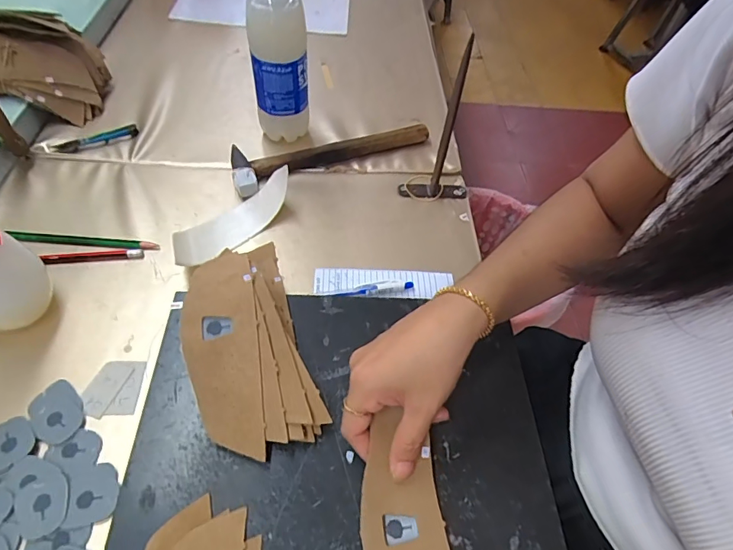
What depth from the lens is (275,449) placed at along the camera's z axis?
32.2 centimetres

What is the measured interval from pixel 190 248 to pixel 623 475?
15.78 inches

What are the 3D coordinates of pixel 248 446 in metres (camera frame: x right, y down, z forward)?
(-0.084, 0.121, 0.312)

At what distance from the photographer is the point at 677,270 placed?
0.717 feet

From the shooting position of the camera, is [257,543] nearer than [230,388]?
Yes

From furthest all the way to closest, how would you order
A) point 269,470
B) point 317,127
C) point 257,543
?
point 317,127 → point 269,470 → point 257,543

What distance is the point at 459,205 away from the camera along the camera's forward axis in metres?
0.532

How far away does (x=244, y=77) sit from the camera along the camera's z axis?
26.62 inches

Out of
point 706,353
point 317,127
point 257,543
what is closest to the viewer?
point 706,353

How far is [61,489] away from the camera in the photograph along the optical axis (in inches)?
12.16

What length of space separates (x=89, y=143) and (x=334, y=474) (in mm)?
489

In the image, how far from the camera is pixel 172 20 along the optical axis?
72.7cm

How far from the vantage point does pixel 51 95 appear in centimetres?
53.0

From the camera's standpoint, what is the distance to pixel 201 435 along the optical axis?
0.325 meters

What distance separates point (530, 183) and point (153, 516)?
68.03 inches

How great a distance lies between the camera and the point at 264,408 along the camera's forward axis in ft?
1.053

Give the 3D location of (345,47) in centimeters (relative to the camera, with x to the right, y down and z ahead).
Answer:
(-3.6, -37.6, 74.6)

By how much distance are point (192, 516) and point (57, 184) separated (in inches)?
15.93

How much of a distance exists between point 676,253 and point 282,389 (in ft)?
0.831

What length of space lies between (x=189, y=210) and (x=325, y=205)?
0.151 meters

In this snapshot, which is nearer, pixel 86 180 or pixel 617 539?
pixel 617 539

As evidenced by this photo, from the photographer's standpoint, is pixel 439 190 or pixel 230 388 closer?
pixel 230 388

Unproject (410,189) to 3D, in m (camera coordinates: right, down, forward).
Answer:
(0.051, -0.101, 0.538)
